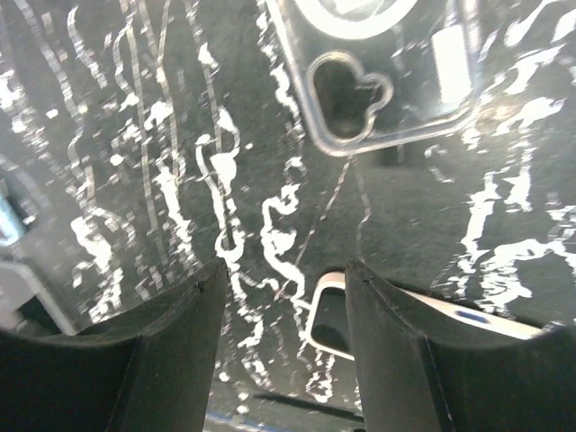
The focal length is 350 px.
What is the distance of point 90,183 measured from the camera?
0.839 feet

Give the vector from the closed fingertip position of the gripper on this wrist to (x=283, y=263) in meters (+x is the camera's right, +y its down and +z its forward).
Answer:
(-0.002, 0.011, 0.099)

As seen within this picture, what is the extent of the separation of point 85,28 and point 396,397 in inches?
8.80

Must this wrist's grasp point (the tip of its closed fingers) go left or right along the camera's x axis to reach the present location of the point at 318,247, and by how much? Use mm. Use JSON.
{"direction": "right", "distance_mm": 21}

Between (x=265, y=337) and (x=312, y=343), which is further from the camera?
(x=265, y=337)

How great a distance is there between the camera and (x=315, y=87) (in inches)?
6.75

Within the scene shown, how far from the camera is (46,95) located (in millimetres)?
221

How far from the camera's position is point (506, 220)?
0.184 meters

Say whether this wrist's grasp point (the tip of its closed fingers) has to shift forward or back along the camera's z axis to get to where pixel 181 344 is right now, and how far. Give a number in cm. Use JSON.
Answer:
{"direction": "back", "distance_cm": 6.2}

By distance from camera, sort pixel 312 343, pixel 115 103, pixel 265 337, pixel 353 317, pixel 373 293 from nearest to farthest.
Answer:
pixel 373 293 < pixel 353 317 < pixel 115 103 < pixel 312 343 < pixel 265 337

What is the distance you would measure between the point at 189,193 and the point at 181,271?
8.0cm

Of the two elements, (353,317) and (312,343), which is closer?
(353,317)

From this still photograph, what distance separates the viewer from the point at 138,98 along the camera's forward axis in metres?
0.203

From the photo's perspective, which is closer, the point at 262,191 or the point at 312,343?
the point at 262,191

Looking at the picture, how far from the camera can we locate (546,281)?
0.197m

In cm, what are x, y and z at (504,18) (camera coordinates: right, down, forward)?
(8.4, -7.8, 13.5)

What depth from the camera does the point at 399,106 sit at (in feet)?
0.543

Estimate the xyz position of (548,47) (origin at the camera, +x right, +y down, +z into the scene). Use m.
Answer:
(0.102, -0.068, 0.137)

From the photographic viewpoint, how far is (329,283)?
231 millimetres

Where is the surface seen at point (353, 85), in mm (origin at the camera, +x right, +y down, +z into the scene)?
(31, -63, 166)

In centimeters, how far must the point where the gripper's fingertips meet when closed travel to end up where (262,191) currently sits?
7.9

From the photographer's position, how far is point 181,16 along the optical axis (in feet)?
0.558

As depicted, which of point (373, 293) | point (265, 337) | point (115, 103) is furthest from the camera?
point (265, 337)

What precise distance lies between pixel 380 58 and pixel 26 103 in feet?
0.738

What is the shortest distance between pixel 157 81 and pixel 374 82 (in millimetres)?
117

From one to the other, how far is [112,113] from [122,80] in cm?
2.5

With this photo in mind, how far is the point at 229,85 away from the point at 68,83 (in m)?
0.106
